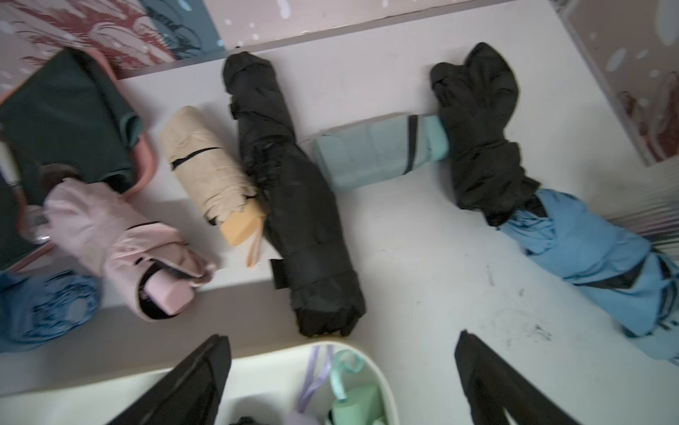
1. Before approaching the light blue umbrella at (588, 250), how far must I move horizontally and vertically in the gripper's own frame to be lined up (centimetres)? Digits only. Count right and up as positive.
[+22.5, -4.0]
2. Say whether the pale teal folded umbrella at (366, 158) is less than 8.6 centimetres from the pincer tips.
Nope
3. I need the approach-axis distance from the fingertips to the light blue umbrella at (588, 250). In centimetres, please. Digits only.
11.8
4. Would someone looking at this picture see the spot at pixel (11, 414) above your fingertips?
Nope
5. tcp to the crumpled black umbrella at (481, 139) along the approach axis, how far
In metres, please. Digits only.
0.187
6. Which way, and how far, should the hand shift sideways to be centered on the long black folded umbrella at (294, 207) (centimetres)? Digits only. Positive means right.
-4.7
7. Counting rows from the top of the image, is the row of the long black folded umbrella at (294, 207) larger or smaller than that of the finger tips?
Smaller
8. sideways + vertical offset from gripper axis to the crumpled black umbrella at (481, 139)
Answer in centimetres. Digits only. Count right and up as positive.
[+14.3, +4.0]
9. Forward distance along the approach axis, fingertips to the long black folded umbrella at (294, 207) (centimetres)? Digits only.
14.8
